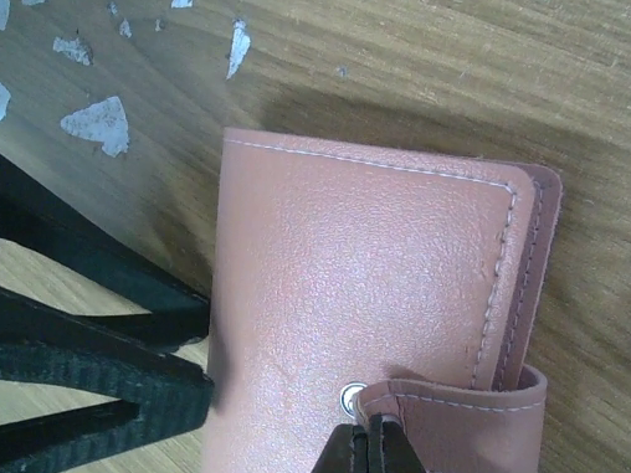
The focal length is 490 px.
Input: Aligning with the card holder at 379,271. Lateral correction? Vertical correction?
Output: Right 0.2 centimetres; up 3.2 centimetres
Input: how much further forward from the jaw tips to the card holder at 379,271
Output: About 1.4 centimetres
